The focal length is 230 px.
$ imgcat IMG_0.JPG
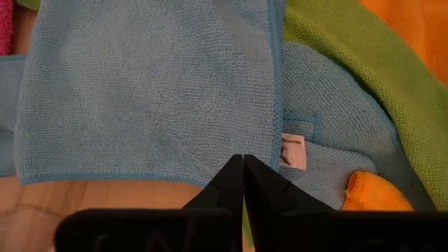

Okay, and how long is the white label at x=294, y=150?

0.020 m.

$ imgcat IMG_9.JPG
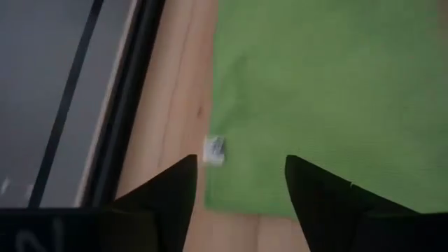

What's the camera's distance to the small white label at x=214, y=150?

0.190 m.

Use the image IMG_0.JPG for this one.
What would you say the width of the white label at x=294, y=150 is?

0.014 m.

